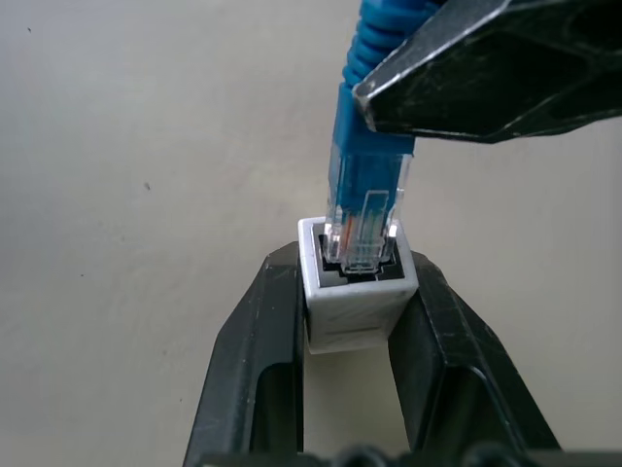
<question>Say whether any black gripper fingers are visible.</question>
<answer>Yes, they are visible.</answer>
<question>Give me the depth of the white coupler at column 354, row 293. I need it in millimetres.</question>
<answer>about 71 millimeters</answer>
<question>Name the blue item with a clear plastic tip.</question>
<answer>An Ethernet cable plug</answer>
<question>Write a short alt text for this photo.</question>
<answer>A blue network cable's clear plug is lined up with a white socket held between black gripper jaws.</answer>
